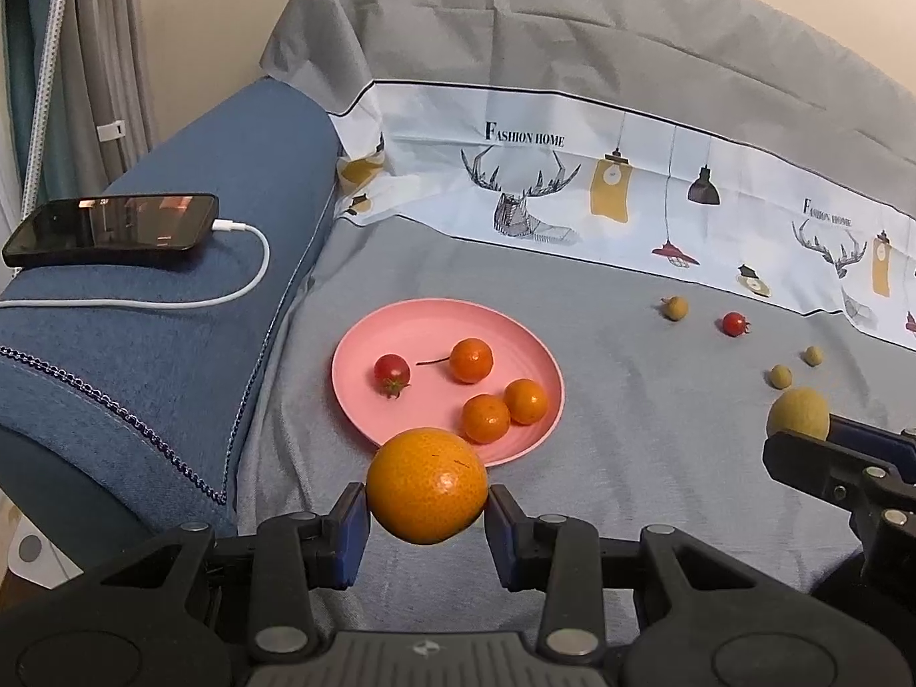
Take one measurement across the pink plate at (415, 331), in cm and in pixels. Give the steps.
True size ≈ 20.2 cm
Opposite edges: (334, 357), (563, 400)
Size in the image = √((563 − 334)² + (400 − 357)²) = 233 px
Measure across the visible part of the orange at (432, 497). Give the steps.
True size ≈ 3.4 cm
Opposite edges: (396, 436), (454, 534)
Size in the image = √((454 − 396)² + (534 − 436)²) = 114 px
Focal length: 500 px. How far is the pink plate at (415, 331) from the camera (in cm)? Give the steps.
Distance = focal length × true size / size in the image = 500 × 20.2 / 233 = 43.3 cm
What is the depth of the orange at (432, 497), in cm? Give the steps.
Distance = focal length × true size / size in the image = 500 × 3.4 / 114 = 14.9 cm
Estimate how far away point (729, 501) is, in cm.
37.6
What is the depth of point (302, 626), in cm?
6.4
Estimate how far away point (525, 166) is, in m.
0.696
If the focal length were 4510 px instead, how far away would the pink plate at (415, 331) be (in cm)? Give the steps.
Distance = focal length × true size / size in the image = 4510 × 20.2 / 233 = 391.0 cm
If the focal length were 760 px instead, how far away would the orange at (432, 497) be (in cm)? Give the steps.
Distance = focal length × true size / size in the image = 760 × 3.4 / 114 = 22.7 cm
